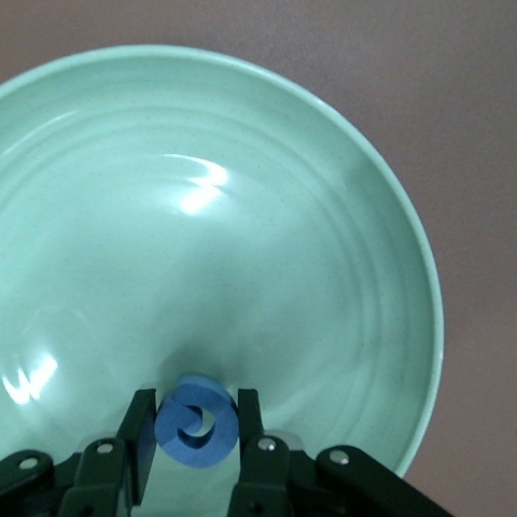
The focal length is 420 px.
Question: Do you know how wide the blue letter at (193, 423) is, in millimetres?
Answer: 29 mm.

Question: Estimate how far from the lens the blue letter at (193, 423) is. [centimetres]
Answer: 14.5 cm.

